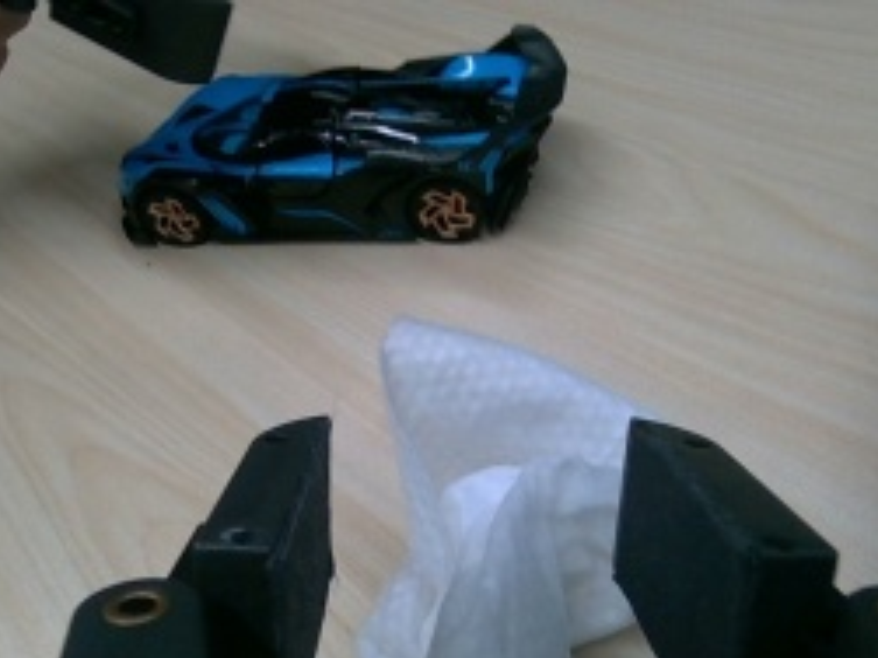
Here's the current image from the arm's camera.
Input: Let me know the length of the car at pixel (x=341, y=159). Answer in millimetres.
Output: 136
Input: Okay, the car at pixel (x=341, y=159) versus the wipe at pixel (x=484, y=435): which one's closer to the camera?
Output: wipe
